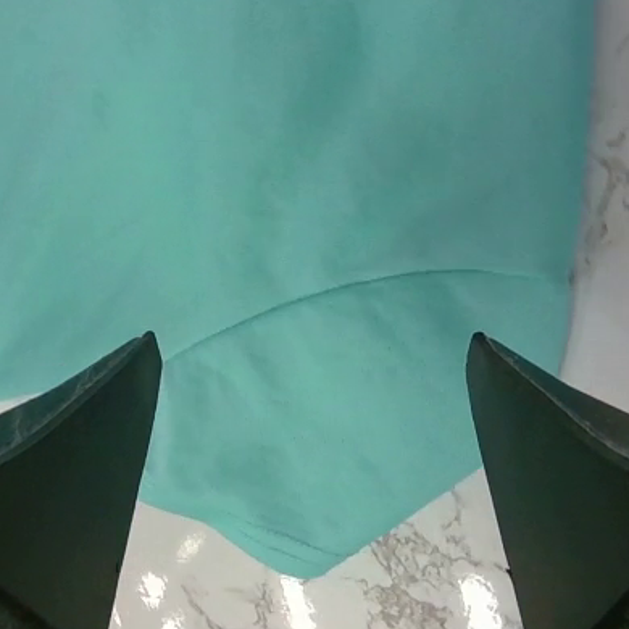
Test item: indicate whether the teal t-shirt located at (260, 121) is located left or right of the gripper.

My answer: left.

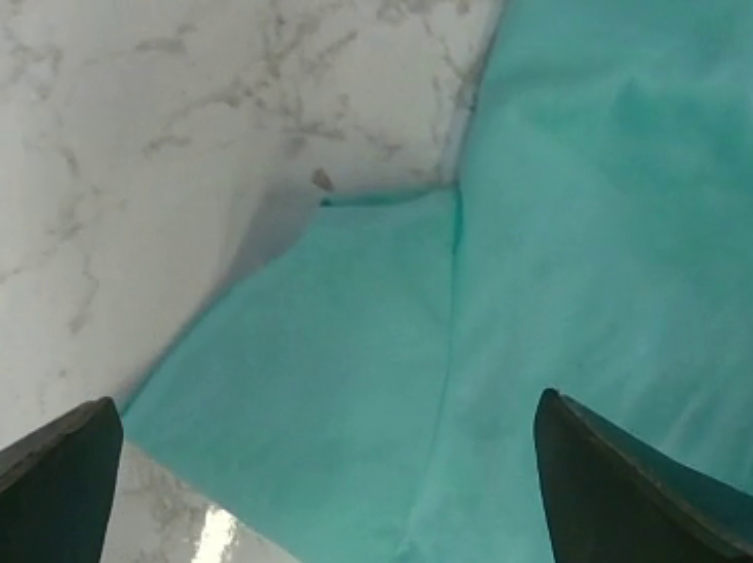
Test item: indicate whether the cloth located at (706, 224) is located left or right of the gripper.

My answer: right.

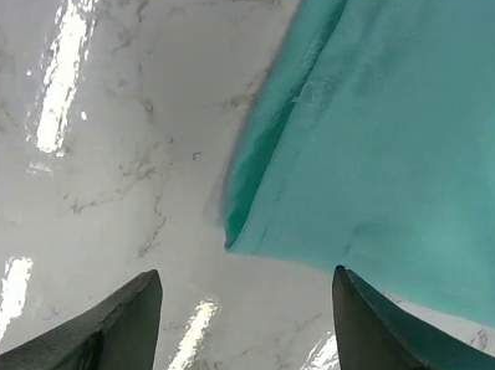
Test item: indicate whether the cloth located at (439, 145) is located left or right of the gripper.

My answer: right.

